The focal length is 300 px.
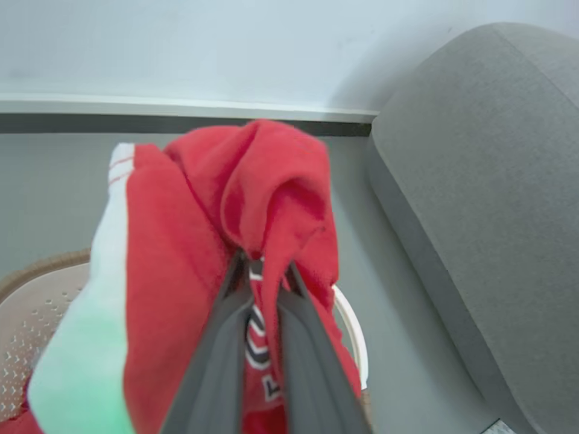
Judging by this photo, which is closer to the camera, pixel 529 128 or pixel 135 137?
pixel 529 128

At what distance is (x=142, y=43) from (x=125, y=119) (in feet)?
0.434

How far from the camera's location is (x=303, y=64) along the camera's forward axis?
517 mm

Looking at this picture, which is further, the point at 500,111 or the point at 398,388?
the point at 398,388

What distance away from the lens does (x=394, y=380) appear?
44.2cm

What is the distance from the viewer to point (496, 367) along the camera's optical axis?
404mm

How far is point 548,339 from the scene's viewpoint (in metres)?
0.347

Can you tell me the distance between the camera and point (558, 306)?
13.32 inches

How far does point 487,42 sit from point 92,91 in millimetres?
551

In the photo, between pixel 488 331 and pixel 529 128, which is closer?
pixel 529 128

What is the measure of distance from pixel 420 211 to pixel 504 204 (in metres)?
0.117

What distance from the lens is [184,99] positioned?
19.03 inches

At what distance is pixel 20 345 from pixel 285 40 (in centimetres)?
50.9

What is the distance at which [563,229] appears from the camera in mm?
334

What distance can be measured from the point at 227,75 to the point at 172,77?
0.288 feet

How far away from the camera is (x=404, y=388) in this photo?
0.441 metres

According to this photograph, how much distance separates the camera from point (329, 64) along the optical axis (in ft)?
1.764

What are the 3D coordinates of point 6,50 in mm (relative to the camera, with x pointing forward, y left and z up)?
(322, 351, 211)

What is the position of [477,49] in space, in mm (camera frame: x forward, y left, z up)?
(414, -247, 220)

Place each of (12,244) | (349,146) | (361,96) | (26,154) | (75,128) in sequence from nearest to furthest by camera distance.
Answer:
(12,244)
(26,154)
(75,128)
(361,96)
(349,146)

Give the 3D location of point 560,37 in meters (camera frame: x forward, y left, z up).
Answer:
(0.408, -0.351, 0.233)

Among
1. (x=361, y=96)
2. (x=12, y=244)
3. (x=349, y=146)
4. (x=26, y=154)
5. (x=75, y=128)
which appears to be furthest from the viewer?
(x=349, y=146)

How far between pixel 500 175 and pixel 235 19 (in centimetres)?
40.0
